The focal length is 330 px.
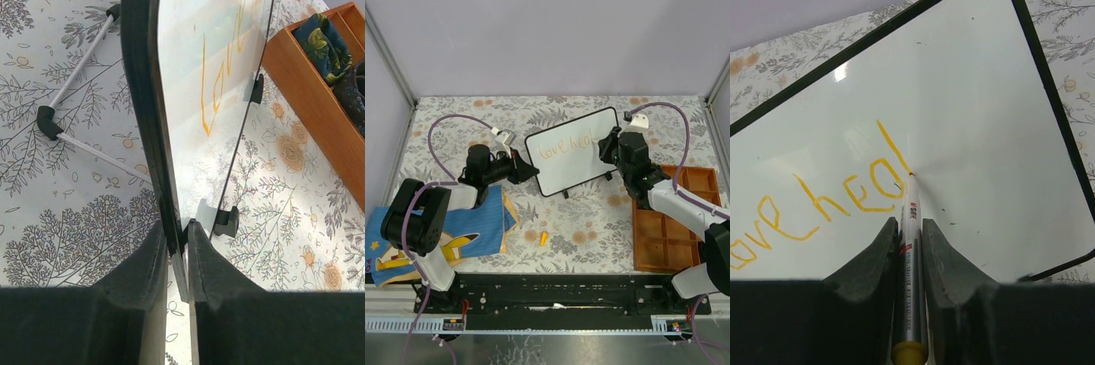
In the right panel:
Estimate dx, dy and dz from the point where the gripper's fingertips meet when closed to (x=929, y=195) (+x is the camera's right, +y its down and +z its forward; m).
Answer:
(0.011, -0.012, 0.066)

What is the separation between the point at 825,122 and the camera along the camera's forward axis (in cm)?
19.2

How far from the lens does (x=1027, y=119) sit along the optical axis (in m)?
0.190

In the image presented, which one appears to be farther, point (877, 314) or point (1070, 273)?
point (1070, 273)

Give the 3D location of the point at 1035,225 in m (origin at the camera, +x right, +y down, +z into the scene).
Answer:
(0.086, 0.030, 0.228)

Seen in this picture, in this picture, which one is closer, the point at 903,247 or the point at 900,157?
the point at 903,247

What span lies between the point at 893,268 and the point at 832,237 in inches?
5.53

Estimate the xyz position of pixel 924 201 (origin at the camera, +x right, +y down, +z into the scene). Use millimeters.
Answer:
(8, 12, 217)

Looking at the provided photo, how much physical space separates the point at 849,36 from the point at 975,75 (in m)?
0.370

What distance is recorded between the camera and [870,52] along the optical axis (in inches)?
6.84

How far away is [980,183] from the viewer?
0.211 m

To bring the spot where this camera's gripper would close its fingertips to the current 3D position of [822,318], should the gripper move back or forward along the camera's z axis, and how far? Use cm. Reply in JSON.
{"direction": "back", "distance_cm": 11.1}

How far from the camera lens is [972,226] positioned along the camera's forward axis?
228mm

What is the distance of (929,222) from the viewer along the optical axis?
137mm

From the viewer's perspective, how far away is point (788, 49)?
0.537 metres

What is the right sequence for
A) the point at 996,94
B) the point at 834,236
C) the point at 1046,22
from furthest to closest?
1. the point at 1046,22
2. the point at 834,236
3. the point at 996,94

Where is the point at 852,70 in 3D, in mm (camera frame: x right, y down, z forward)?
(-33, -61, 178)

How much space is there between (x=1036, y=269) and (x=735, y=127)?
0.231m

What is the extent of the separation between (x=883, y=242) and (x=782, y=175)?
0.409 feet

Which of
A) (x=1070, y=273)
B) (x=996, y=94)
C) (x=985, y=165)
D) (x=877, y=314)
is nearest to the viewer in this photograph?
(x=877, y=314)

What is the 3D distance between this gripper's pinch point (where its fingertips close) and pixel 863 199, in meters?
0.076

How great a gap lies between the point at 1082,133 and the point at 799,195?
0.257m

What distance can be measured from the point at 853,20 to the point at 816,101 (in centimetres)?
37.1

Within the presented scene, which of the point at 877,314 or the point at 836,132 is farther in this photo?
the point at 836,132

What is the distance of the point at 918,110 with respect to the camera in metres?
0.188

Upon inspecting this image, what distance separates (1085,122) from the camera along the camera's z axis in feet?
1.015

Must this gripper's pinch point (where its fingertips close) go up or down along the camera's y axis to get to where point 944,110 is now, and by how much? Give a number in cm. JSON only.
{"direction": "up", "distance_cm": 6.1}
